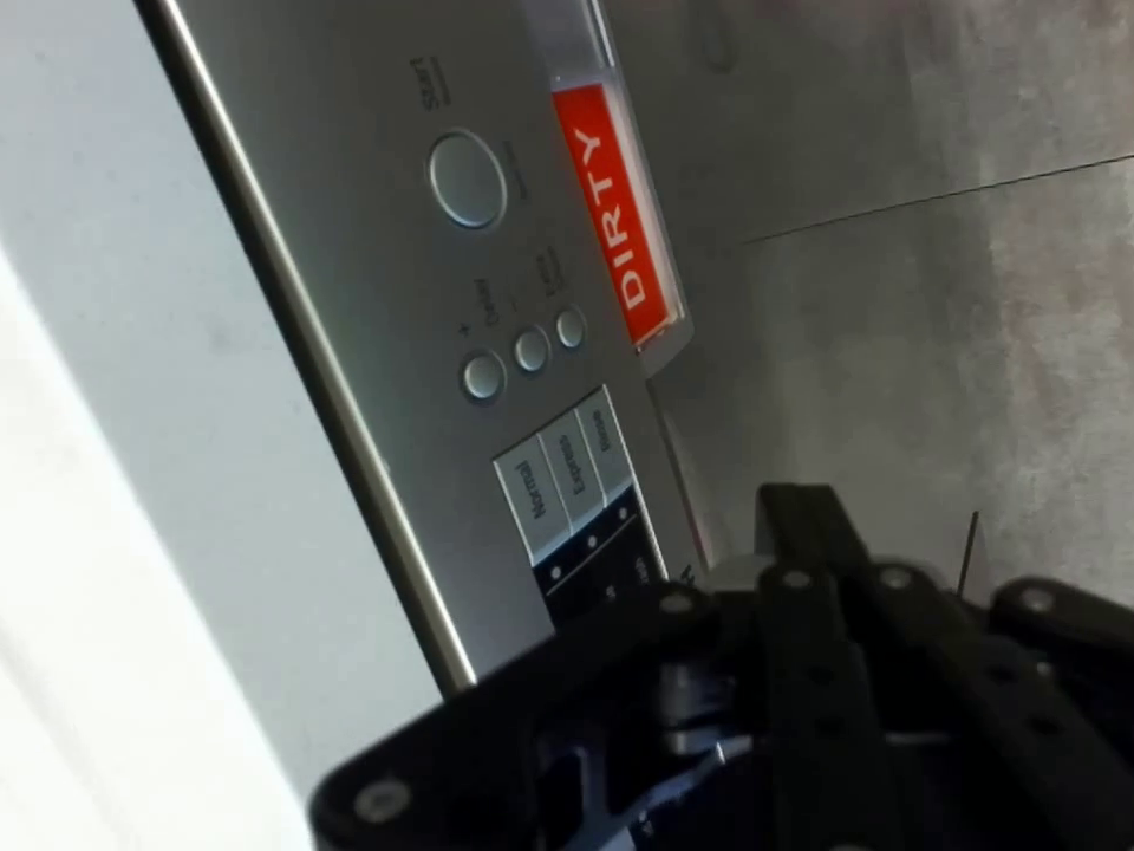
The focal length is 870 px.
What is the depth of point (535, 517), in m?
0.208
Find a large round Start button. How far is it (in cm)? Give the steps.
Position in the image: (466, 179)
Opposite edges: (445, 134), (490, 225)
Size in pixels = sqrt((490 - 445)^2 + (225 - 134)^2) = 102 px
Real size ≈ 2.2 cm
Depth = focal length * real size / size in pixels = 870 * 2.2 / 102 = 18.8 cm
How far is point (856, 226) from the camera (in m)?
0.901
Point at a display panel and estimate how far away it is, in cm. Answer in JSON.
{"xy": [592, 567], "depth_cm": 22.6}
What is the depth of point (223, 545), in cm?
14.7
